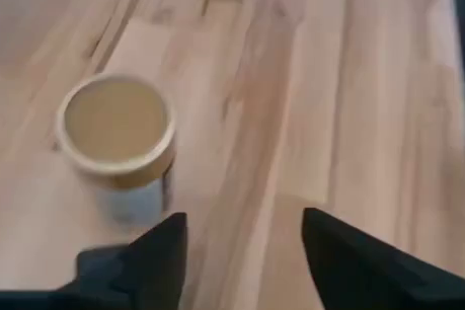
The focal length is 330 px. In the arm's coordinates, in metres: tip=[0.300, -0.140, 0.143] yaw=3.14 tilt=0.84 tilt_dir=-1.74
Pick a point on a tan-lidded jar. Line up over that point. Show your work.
Tan-lidded jar: pixel (115, 125)
Going straight down, the gripper lands at: (189, 286)
Error right in the image: about -0.051 m
Error up in the image: about 0.061 m
Image right, in the arm's axes = (cos(yaw), sin(yaw)) = (cos(3.14), sin(3.14)) = (-1.000, 0.002)
Image up, in the arm's axes = (-sin(yaw), cos(yaw)) = (-0.002, -1.000)
Move = error right * image right + error up * image up = -0.051 * (-1.000, 0.002) + 0.061 * (-0.002, -1.000) = (0.051, -0.061) m
Goal = tip + move = (0.300, -0.140) + (0.051, -0.061) = (0.351, -0.201) m
Length of the move = sqrt(0.051^2 + (-0.061)^2) = 0.080 m
Lined up to begin with (within 0.02 m)? 0.080 >= 0.02, so no
